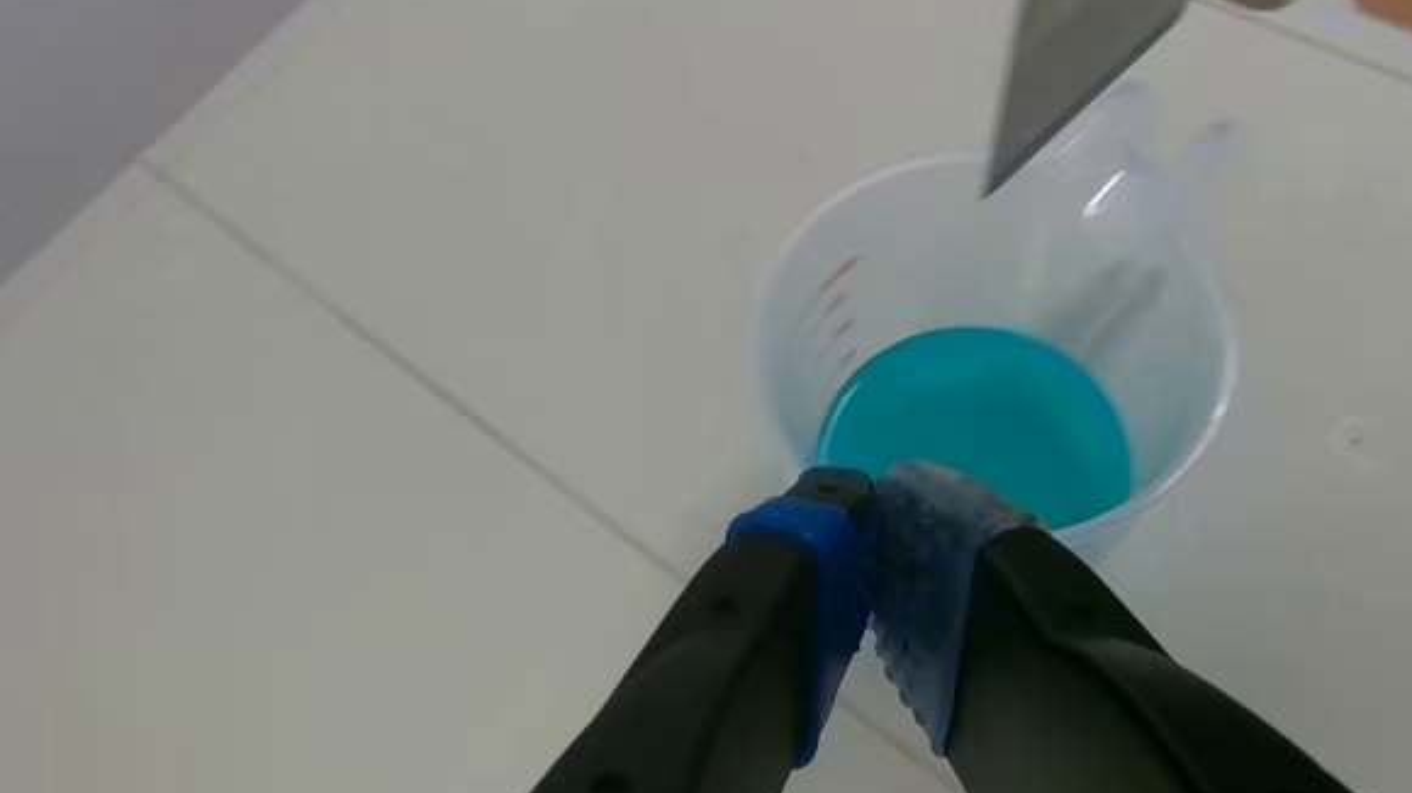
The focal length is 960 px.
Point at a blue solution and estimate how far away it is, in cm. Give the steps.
Position in the image: (992, 405)
Edge pixels: (850, 379), (1128, 454)
Size in the image = sqrt((1128 - 850)**2 + (454 - 379)**2) = 288 px
Physical size ~ 7.3 cm
Distance = focal length * physical size / size in the image = 960 * 7.3 / 288 = 24.3 cm
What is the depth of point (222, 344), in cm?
33.6
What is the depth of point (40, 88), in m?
0.441
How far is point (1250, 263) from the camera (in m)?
0.278
